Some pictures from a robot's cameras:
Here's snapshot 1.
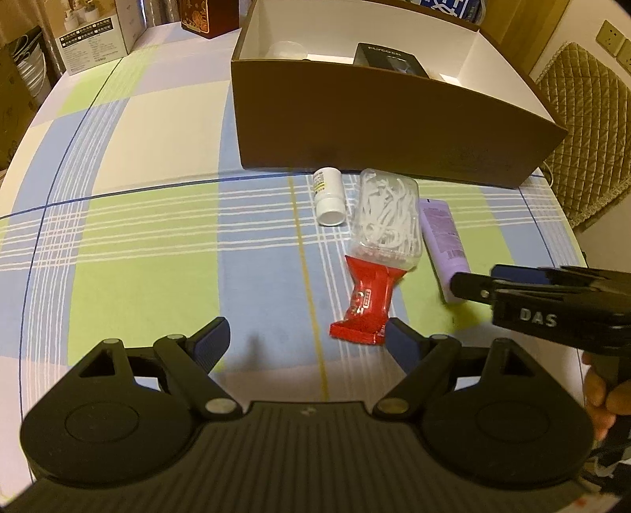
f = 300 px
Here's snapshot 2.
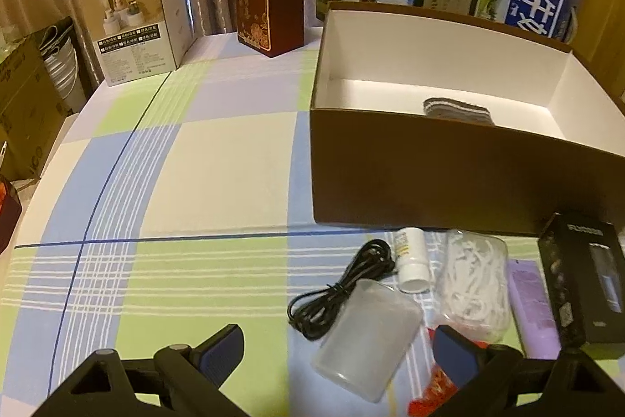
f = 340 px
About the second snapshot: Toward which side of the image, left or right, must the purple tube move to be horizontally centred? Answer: left
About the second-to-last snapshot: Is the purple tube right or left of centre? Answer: right
